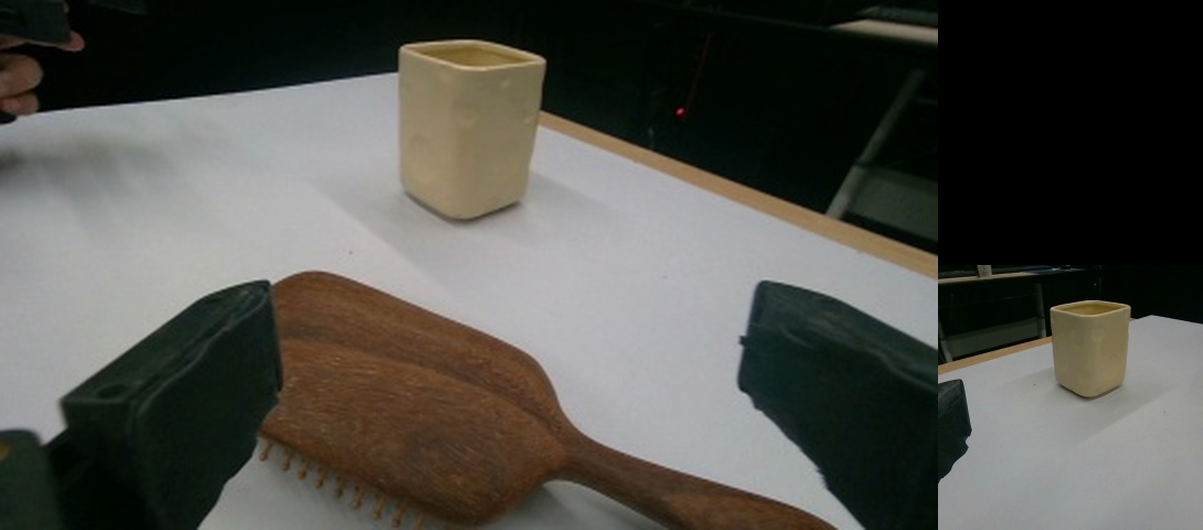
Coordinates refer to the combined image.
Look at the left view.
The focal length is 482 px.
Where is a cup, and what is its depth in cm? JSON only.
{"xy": [472, 125], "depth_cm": 30.7}
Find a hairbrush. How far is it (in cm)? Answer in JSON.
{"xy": [408, 398], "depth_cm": 16.3}
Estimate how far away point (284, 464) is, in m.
0.185
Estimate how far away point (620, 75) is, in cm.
157.3
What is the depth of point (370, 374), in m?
0.168
